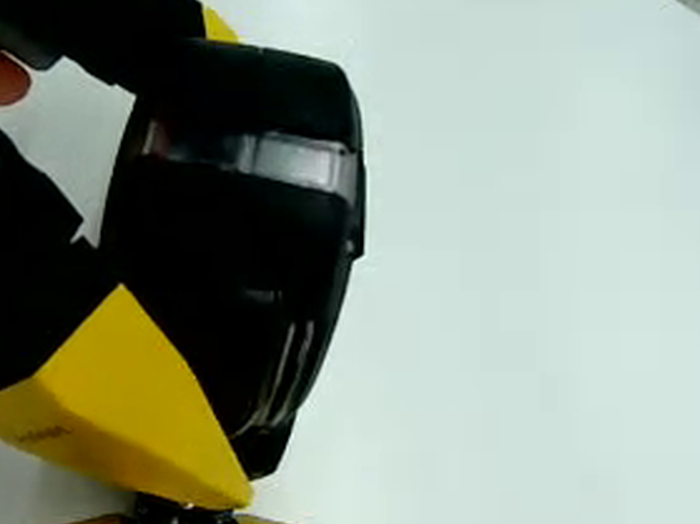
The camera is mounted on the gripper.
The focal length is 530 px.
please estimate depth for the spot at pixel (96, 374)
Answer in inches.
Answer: 2 in
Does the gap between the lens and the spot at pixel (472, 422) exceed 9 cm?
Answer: yes
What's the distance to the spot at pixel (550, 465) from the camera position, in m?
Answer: 0.16 m
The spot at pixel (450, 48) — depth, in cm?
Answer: 27 cm
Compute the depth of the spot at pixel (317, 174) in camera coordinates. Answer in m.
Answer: 0.08 m
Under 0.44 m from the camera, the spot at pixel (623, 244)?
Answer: yes
